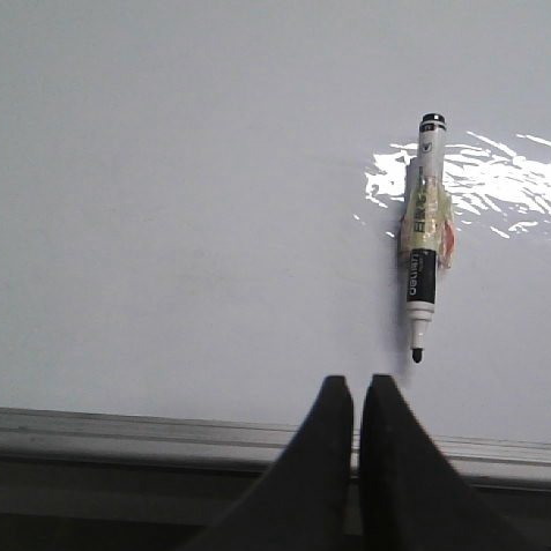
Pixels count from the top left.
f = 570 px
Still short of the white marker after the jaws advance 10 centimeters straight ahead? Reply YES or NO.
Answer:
YES.
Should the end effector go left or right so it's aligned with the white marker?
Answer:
Right.
